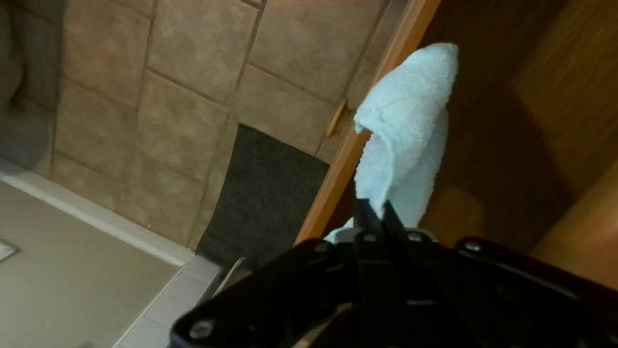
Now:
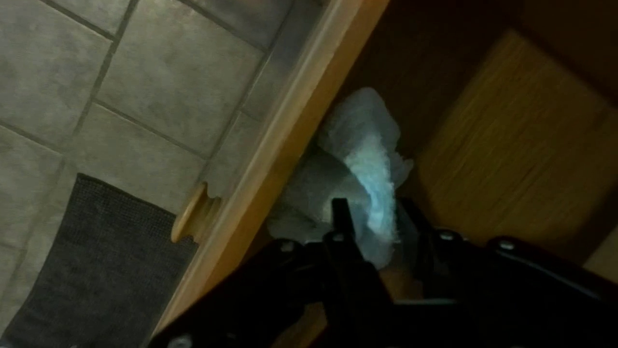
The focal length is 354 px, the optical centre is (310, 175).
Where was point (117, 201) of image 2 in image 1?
[267, 145]
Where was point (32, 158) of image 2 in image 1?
[207, 113]
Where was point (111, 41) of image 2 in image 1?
[257, 10]
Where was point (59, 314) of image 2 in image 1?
[232, 233]
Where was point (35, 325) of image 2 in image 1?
[216, 240]
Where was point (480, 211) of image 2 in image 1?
[586, 116]
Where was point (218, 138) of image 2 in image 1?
[346, 86]
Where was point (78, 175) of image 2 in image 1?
[239, 125]
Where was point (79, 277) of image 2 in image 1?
[244, 205]
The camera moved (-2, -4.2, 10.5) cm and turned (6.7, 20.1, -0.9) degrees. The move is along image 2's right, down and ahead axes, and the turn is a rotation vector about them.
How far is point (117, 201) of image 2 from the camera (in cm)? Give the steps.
Match in image 1: (267, 145)
Lens distortion: small
Without the rotation = (267, 145) rotated by (-6.7, -20.1, 0.9) degrees = (130, 184)
Disparity in y = 184 − 201 = -17 px
Pixels from centre = 184 − 175 = 9 px
Depth = (focal length × move down − pixels from centre × move ahead) ÷ disparity = (354 × (-4.2) − 9 × 10.5) ÷ (-17) = (-1486.8 − 94.5) ÷ (-17) = -1581.3 ÷ (-17) = 93.0 cm
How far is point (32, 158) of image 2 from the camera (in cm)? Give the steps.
Match in image 1: (207, 113)
Lens distortion: small
Without the rotation = (207, 113) rotated by (-6.7, -20.1, 0.9) degrees = (54, 145)
Disparity in x = 54 − 32 = 22 px
Pixels from centre = 54 − 310 = -256 px
Depth = (focal length × move right − pixels from centre × move ahead) ÷ disparity = (354 × (-2) − (-256) × 10.5) ÷ 22 = (-708 − (-2688)) ÷ 22 = 1980 ÷ 22 = 90.0 cm
